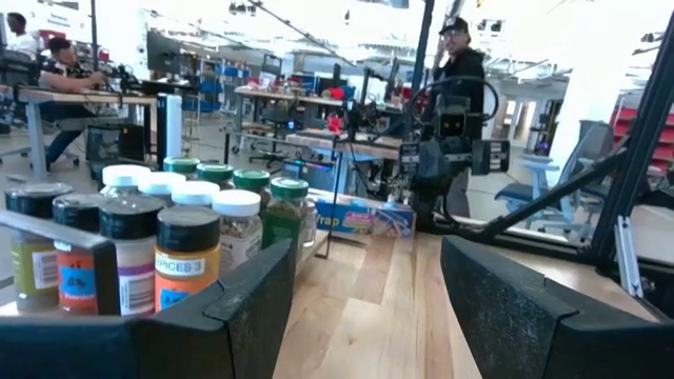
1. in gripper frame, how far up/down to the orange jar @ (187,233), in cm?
Down 5.3cm.
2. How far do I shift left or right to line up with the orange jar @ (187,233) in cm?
Left 11.6cm.
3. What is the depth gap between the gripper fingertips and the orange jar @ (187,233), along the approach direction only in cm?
About 11.7cm.
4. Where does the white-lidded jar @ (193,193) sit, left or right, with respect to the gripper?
Left.
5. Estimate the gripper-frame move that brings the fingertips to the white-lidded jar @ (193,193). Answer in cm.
Left 14.9cm, then down 5.5cm, then forward 20.5cm.
